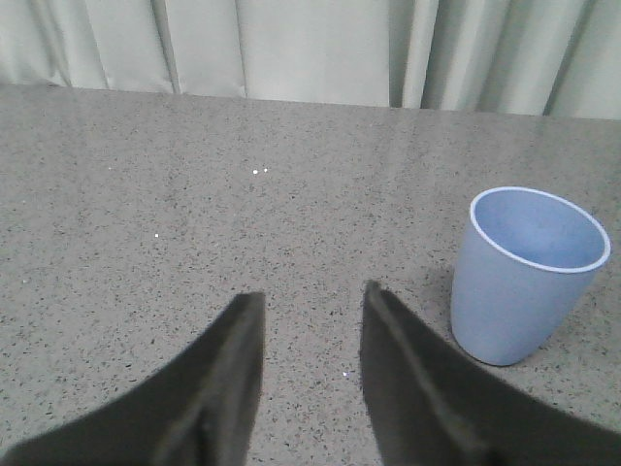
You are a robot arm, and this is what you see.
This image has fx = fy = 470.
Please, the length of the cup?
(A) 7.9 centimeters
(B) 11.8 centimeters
(B)
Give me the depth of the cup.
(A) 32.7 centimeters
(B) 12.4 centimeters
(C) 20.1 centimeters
(A)
